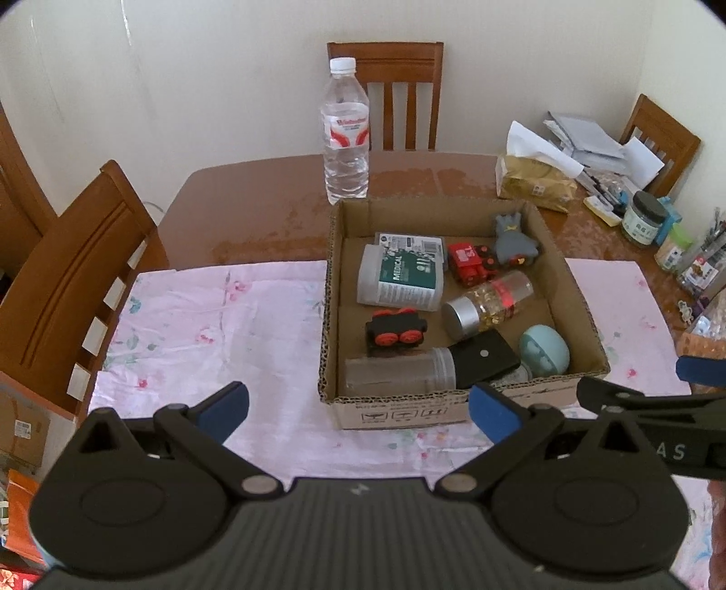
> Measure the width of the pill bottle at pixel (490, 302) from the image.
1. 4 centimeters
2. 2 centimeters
1
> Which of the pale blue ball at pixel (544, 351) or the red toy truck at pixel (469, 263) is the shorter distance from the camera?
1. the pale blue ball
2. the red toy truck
1
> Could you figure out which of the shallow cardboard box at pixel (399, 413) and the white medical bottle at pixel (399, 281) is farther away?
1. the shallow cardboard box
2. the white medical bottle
2
